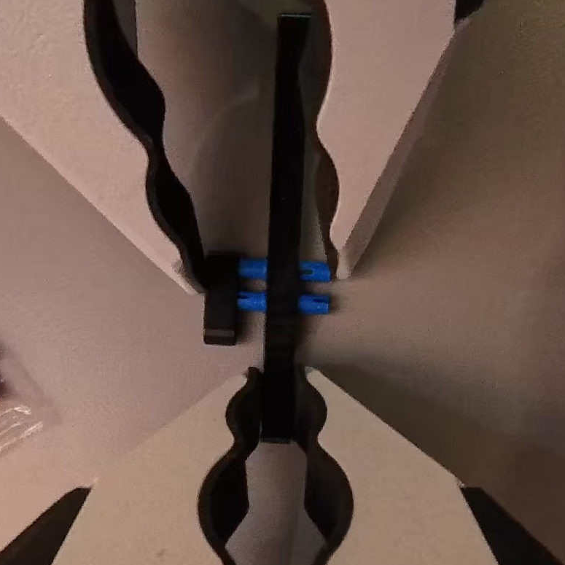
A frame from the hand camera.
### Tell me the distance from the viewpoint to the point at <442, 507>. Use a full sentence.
Looking through the camera, the point at <442, 507> is about 3.3 in away.

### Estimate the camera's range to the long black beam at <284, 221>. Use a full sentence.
The z-distance from the camera to the long black beam at <284, 221> is 6.1 in.

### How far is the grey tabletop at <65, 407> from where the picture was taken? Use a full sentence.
In this image, the depth of the grey tabletop at <65, 407> is roughly 6.0 in.

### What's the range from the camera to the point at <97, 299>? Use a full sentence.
Looking through the camera, the point at <97, 299> is about 6.2 in away.

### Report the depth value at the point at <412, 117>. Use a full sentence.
From the viewpoint of this photo, the point at <412, 117> is 4.3 in away.

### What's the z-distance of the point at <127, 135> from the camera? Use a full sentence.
Along the camera's viewing axis, the point at <127, 135> is 4.3 in out.

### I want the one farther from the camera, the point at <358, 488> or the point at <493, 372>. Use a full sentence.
Seen from the camera, of the point at <358, 488> and the point at <493, 372> the further one is the point at <493, 372>.

